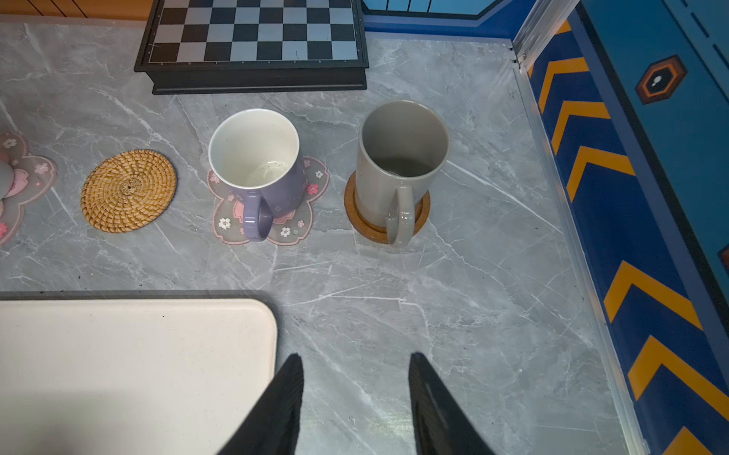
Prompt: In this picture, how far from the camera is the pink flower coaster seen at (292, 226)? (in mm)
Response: 315 mm.

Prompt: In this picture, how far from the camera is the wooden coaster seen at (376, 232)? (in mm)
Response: 309 mm.

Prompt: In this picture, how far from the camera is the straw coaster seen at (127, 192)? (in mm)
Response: 316 mm.

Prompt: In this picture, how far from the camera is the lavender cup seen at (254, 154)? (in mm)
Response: 306 mm.

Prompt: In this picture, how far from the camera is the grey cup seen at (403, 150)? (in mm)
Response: 290 mm.

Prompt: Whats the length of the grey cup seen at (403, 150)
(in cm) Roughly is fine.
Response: 13 cm.

